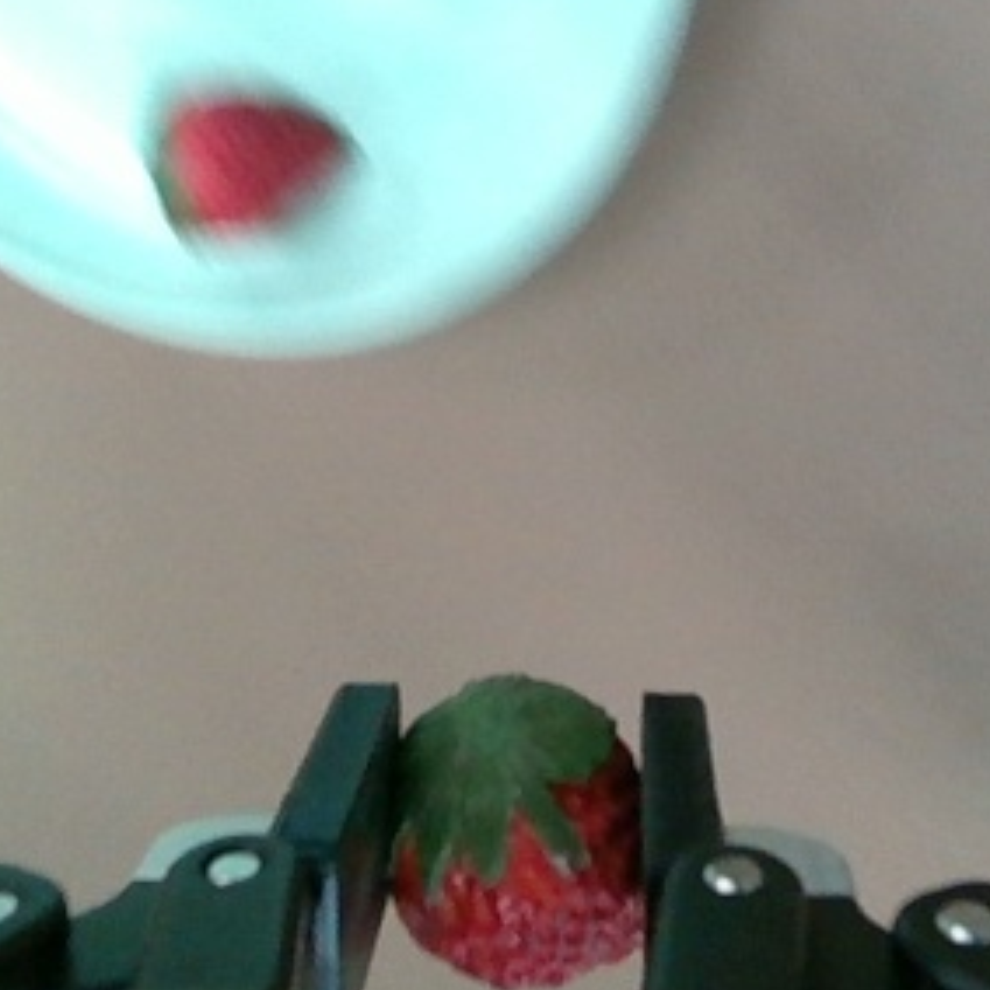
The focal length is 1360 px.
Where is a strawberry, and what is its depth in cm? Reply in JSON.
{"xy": [515, 830], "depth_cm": 13.9}
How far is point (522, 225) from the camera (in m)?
0.244
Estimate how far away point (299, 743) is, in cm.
36.7
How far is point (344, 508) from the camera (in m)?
0.322
